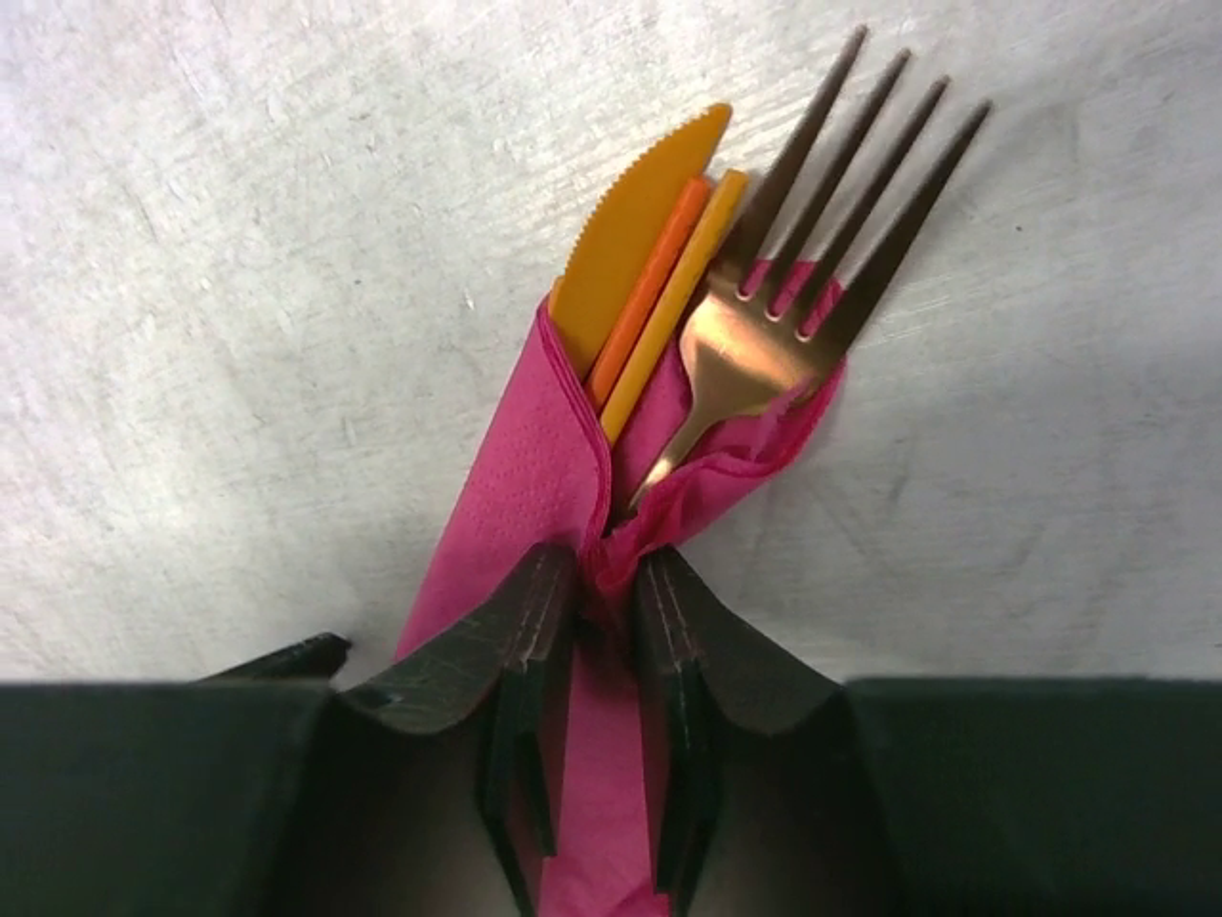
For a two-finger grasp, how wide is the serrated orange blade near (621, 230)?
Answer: I'd put it at 12 mm.
